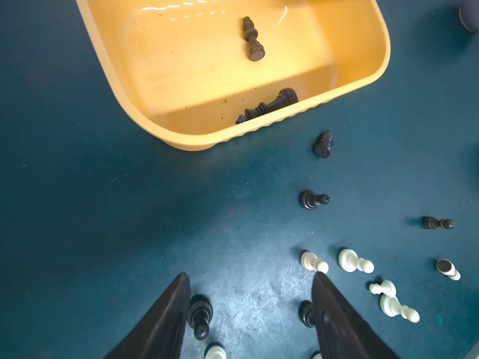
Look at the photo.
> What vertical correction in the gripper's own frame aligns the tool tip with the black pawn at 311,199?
1.0 inches down
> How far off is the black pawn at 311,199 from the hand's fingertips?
5.0 inches
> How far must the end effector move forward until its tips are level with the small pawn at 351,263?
3.2 inches
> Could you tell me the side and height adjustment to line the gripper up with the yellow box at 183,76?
2.5 inches to the left and 3.1 inches up
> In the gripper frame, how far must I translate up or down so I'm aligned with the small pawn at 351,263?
3.1 inches down
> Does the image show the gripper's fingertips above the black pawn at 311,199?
no
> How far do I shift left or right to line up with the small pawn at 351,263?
4.0 inches to the right
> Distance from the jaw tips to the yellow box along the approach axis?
5.9 inches
